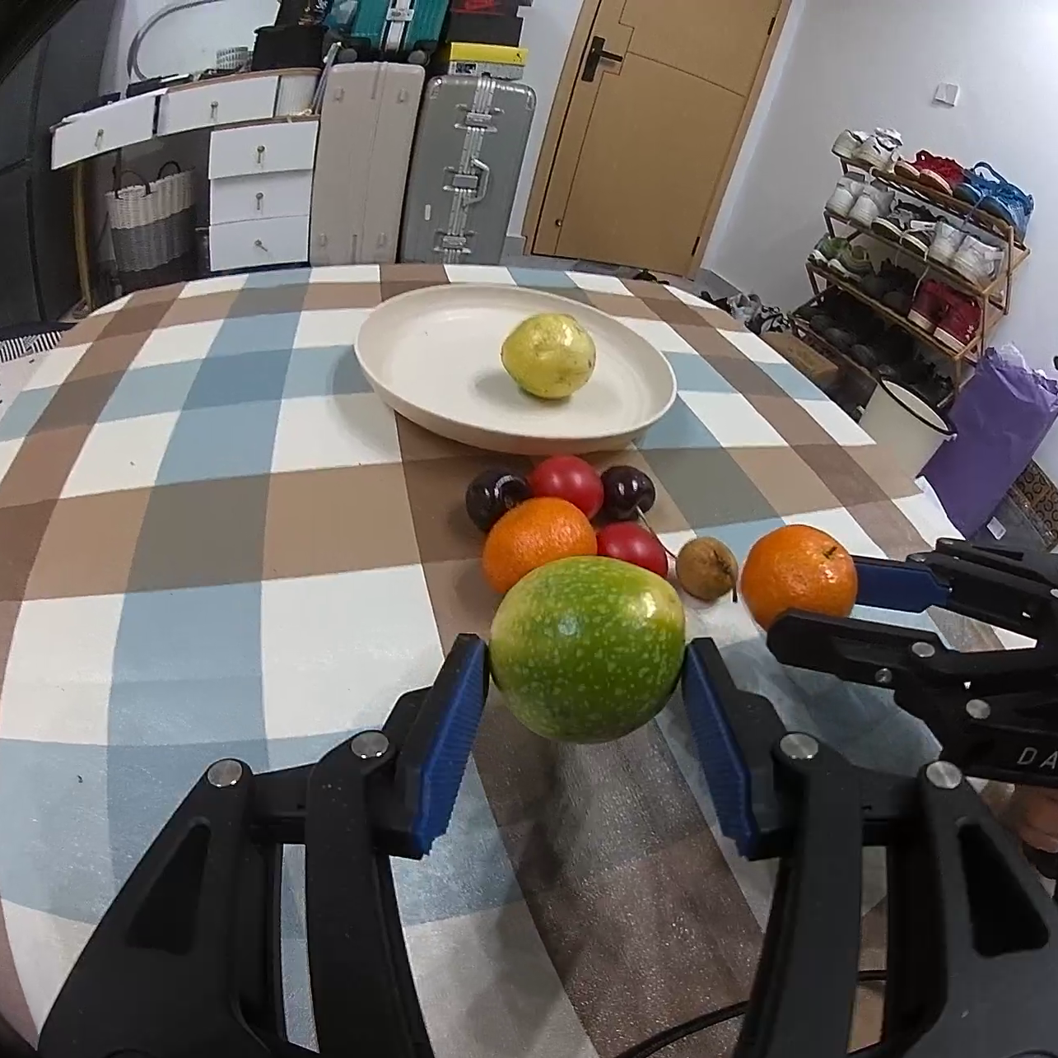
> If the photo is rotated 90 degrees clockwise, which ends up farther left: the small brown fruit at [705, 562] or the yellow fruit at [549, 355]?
The small brown fruit
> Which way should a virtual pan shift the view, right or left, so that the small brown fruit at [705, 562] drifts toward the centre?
Right
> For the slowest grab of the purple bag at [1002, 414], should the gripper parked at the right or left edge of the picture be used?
Left
